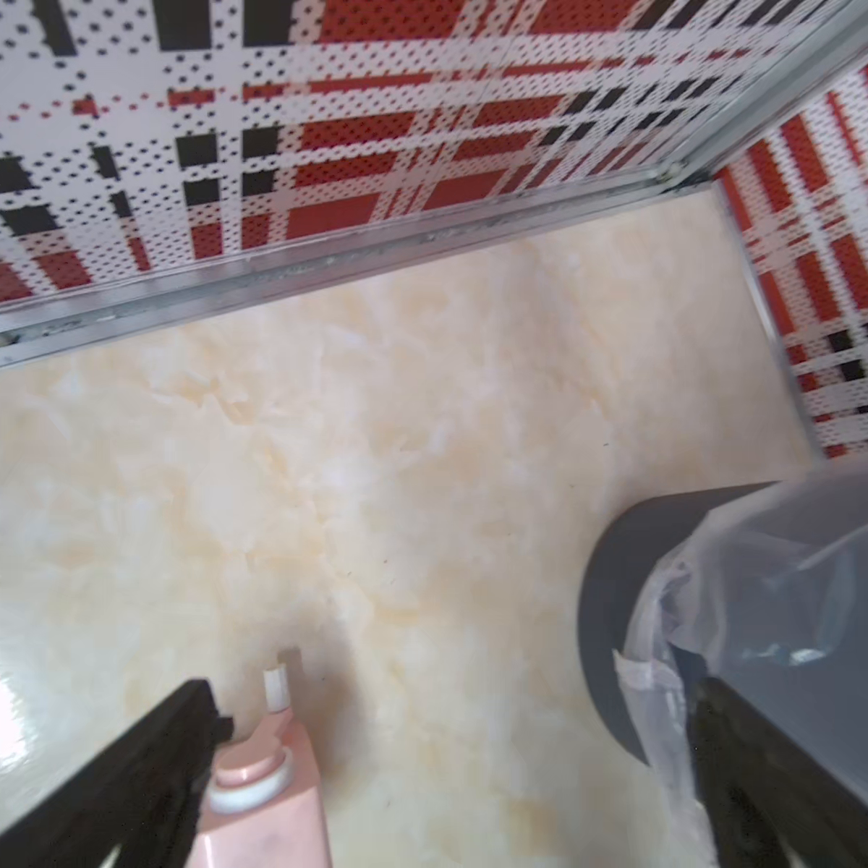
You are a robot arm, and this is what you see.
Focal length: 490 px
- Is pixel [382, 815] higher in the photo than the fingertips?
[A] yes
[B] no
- [B] no
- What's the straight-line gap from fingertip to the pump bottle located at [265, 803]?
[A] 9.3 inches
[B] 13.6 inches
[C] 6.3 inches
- [C] 6.3 inches
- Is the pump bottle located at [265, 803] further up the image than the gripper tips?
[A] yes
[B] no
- [B] no
